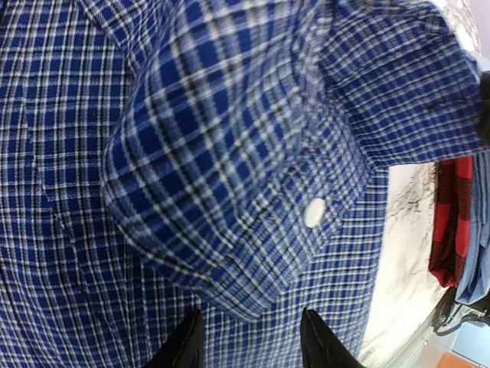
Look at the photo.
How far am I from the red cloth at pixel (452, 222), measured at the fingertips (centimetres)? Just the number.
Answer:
21.6
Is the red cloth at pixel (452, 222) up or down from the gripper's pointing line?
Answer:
down
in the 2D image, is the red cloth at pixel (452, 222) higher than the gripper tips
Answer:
yes
